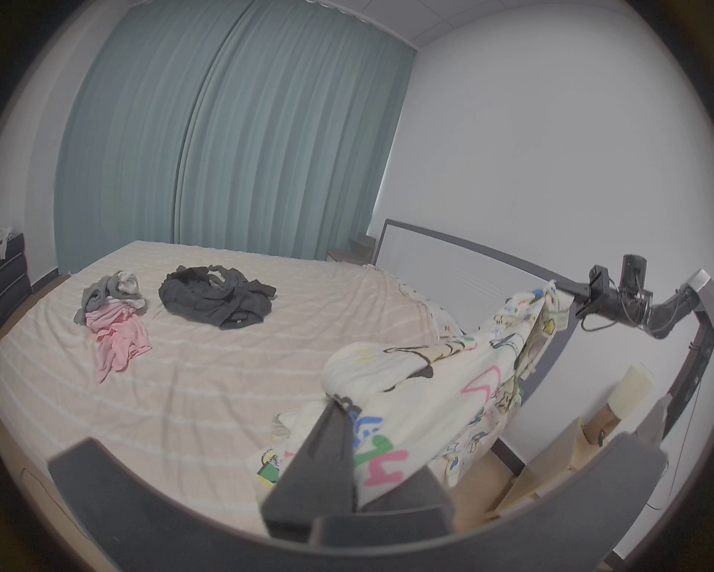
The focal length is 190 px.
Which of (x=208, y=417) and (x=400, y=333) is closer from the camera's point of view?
(x=208, y=417)

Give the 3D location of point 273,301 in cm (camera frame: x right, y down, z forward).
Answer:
(-34.5, 6.5, 77.0)

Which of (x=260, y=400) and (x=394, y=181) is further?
(x=394, y=181)

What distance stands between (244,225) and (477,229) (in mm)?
1629

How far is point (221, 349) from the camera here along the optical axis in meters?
0.450

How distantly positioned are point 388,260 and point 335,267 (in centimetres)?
44.6

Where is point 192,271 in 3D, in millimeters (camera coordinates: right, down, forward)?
(-617, -55, 592)

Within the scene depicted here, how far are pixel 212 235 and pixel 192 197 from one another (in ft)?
1.146

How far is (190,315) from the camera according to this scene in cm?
50.4

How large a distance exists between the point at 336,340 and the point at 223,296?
0.432 metres

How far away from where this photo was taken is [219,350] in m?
0.445

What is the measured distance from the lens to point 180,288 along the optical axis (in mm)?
505

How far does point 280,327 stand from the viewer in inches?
24.42

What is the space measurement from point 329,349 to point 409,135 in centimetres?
180.0

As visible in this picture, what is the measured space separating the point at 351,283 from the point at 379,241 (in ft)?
2.505

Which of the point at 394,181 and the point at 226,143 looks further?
the point at 394,181

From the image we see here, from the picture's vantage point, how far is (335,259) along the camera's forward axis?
175.3 centimetres

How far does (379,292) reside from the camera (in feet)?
3.045

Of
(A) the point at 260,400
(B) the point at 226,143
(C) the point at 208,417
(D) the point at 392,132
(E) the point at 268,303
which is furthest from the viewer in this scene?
(D) the point at 392,132

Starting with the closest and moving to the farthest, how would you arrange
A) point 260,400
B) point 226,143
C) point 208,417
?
point 208,417 < point 260,400 < point 226,143

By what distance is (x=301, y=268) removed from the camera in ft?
4.053

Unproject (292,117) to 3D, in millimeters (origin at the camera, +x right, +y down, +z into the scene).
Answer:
(-498, -1340, 1180)

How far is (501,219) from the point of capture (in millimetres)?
740
